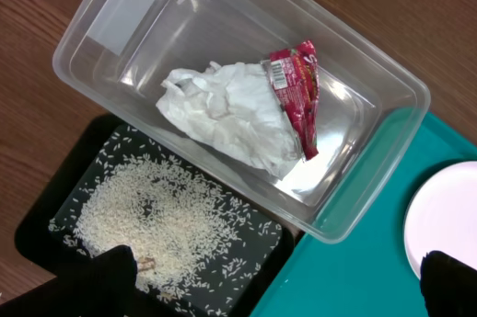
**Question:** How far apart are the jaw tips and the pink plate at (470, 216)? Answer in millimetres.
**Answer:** 412

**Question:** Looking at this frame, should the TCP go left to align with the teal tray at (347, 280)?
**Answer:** No.

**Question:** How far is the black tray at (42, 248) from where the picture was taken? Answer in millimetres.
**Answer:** 356

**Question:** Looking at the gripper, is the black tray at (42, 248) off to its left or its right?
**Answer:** left

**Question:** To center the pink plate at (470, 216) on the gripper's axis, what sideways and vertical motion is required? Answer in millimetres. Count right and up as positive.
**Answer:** 261, -181

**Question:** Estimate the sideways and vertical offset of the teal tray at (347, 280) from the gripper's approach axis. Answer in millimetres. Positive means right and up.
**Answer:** 90, -253

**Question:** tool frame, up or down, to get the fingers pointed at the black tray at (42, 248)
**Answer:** down

